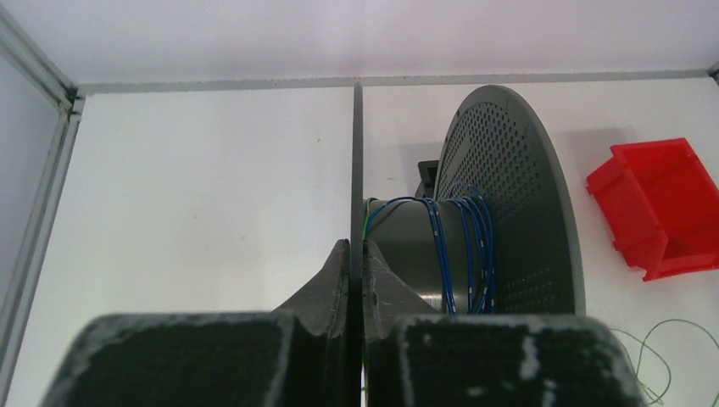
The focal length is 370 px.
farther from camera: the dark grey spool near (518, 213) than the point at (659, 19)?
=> no
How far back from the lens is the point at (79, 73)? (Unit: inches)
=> 21.9 in
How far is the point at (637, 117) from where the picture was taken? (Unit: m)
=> 0.635 m
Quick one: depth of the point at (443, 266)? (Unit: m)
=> 0.164 m
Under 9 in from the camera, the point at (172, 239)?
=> no
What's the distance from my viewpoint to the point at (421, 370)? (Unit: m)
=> 0.031 m
